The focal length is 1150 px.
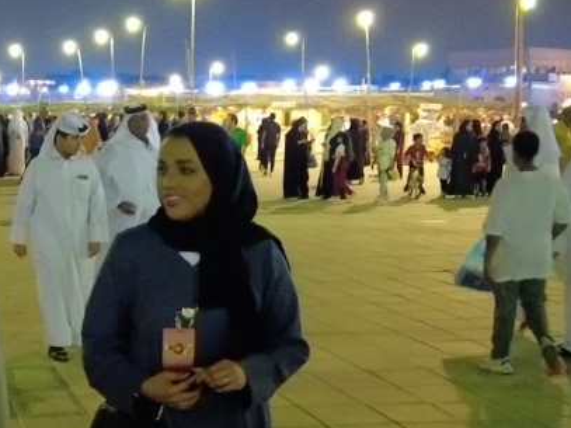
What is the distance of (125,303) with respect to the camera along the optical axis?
2.89m

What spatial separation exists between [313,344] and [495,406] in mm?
1792

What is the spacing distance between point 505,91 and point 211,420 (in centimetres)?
7853

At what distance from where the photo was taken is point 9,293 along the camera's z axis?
10765mm

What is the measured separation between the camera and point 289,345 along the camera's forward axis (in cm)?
295

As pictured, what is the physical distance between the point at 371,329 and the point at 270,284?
21.7 feet

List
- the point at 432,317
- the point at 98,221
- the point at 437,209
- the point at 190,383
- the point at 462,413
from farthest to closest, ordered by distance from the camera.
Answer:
the point at 437,209, the point at 432,317, the point at 98,221, the point at 462,413, the point at 190,383

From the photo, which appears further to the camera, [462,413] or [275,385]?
[462,413]

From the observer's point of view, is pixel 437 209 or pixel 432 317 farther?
pixel 437 209

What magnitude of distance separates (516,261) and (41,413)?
3257 millimetres

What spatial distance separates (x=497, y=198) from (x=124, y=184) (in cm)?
304

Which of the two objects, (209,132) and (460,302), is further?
(460,302)

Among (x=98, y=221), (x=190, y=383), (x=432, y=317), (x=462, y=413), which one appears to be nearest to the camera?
(x=190, y=383)

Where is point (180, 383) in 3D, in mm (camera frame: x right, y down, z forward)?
(-248, 402, 2703)

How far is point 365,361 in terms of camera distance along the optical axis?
8246 mm

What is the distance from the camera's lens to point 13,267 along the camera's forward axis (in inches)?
491

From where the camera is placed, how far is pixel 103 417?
110 inches

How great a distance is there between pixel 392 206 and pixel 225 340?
18.8 metres

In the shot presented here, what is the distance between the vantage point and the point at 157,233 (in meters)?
2.90

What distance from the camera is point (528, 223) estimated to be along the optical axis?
778cm

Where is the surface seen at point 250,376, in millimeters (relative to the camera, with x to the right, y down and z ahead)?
(-86, 396, 2800)

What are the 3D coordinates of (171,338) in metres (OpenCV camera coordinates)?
(-0.27, 0.29, 2.70)

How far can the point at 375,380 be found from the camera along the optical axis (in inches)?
301
